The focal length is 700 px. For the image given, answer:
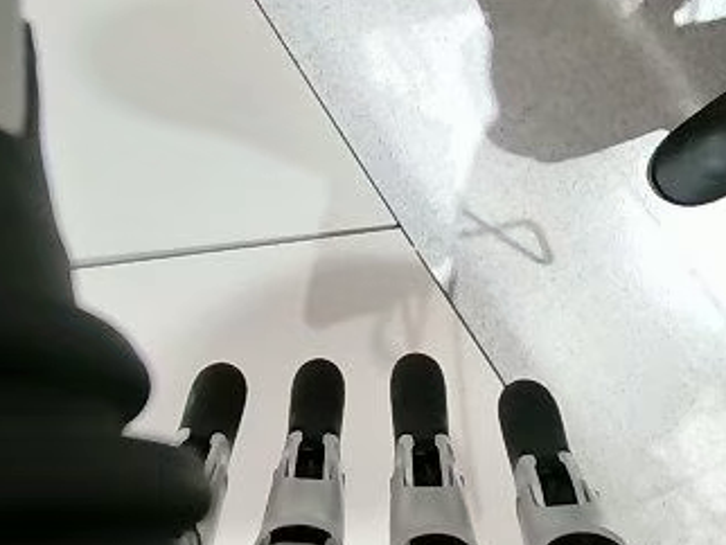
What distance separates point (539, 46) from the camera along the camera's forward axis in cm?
55.3

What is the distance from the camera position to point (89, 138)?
256 millimetres

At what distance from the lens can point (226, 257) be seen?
292mm

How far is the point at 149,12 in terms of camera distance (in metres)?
0.36

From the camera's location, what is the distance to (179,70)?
1.163 feet

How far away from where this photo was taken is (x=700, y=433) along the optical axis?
532 mm

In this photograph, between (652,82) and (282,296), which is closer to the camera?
(282,296)

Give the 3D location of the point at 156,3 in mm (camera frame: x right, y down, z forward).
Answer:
(-112, -146, 379)

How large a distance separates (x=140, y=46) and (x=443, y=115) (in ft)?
0.99

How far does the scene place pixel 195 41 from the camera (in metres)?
0.40

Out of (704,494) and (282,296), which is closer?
(282,296)

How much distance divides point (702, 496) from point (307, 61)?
0.46 meters

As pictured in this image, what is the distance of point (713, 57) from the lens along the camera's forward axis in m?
0.52

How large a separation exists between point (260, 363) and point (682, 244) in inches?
14.91

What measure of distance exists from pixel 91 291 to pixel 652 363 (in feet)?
1.47

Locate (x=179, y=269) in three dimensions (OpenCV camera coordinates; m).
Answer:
(-0.068, -0.001, 0.258)

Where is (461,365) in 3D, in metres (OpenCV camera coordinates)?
(0.066, 0.064, 0.480)

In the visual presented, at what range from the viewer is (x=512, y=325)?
571 mm

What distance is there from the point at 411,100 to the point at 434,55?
4.0 centimetres

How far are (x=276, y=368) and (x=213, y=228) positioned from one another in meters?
0.07

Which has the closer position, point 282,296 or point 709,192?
point 282,296
